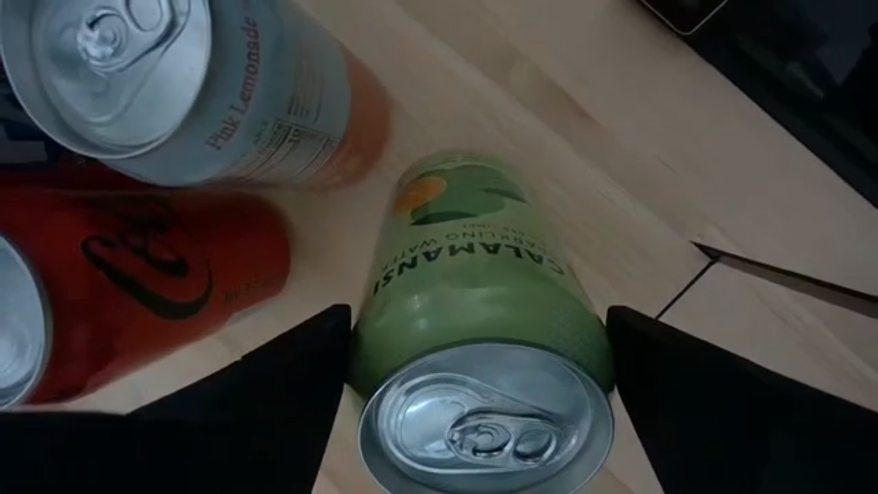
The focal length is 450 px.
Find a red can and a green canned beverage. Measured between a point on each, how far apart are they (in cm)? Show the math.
Red can: at (135, 268), depth ~ 13.2 cm
Green canned beverage: at (483, 361), depth ~ 8.8 cm
Offset in the image plane ~ 10.2 cm
Depth offset = 13.2 - 8.8 = 4.4 cm
Distance = sqrt(offset in the image plane**2 + depth offset**2) = sqrt(10.2**2 + 4.4**2) = 11.1 cm
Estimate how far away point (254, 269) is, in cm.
19.2
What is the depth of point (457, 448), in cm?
9.5
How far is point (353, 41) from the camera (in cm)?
21.2
